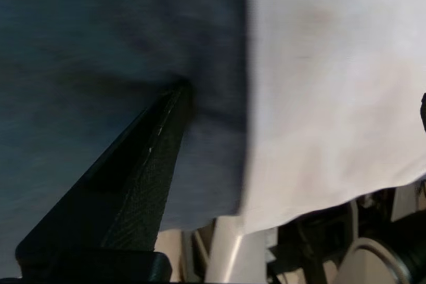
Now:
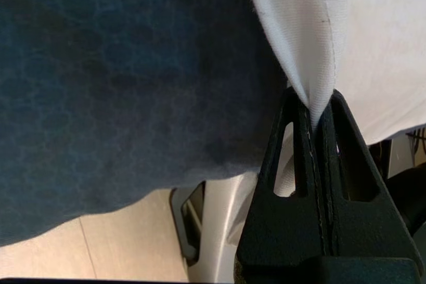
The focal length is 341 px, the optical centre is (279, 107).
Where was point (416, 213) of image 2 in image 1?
out of view
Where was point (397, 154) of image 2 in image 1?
[402, 195]
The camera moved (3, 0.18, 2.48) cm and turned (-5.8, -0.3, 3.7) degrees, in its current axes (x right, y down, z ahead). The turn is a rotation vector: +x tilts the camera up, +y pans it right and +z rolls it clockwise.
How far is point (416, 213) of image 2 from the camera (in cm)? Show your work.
Same point in image 1: out of view, so can't triangulate
Estimated depth: about 41.6 cm
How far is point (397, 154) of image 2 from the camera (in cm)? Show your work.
Same point in image 1: (402, 195)
Lens distortion: small
With the camera's turn undone = (402, 195) rotated by (5.8, 0.3, -3.7) degrees = (406, 151)
Disparity in x = 406 - 397 = 9 px, too small to triangulate
Estimated depth: about 65.6 cm
